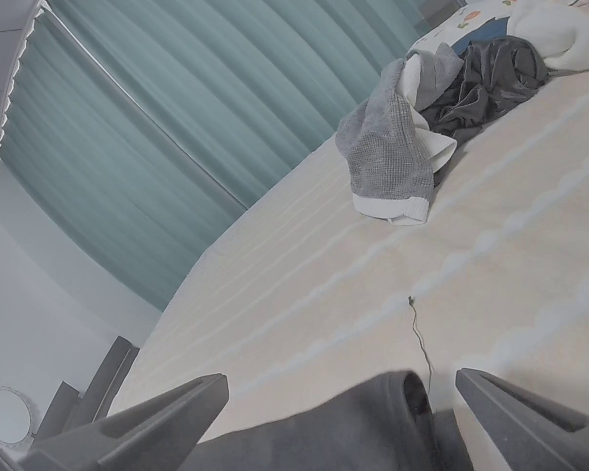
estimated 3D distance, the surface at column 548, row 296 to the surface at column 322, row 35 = 156 cm.
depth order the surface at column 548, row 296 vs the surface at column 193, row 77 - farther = The surface at column 193, row 77.
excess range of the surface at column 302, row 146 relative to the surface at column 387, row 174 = 125 cm.
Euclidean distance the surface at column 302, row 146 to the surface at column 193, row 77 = 79 cm.
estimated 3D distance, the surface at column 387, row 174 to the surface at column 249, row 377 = 27 cm.
